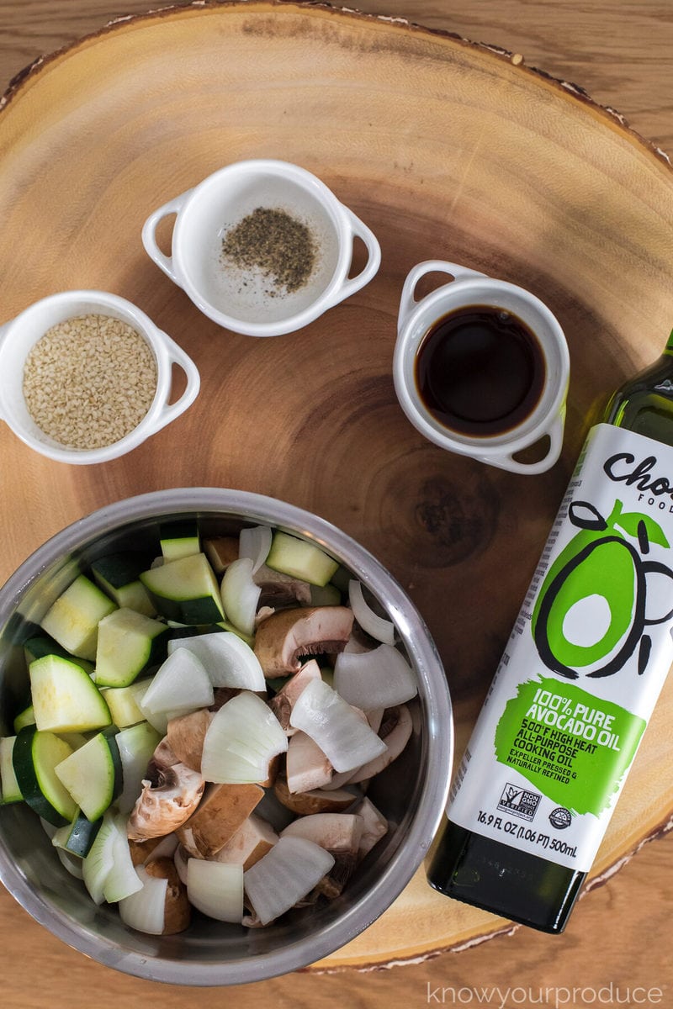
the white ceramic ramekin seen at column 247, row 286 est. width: 9.5 cm.
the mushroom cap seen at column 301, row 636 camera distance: 42.5 cm.
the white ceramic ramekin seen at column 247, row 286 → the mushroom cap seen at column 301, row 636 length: 14.9 cm.
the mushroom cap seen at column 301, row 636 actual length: 3.8 cm.
